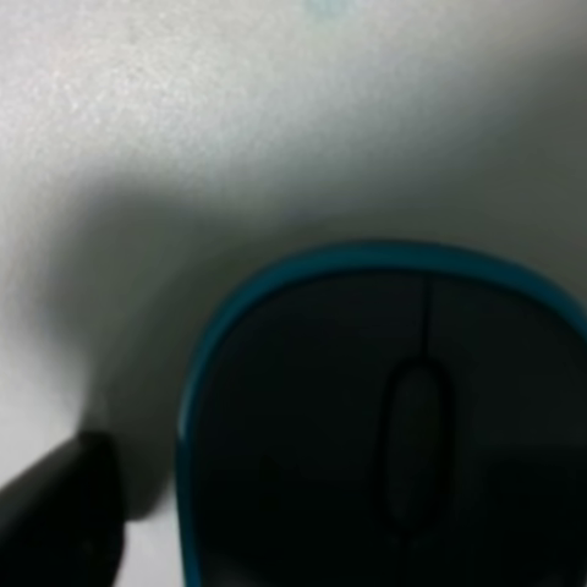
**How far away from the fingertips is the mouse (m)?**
0.037

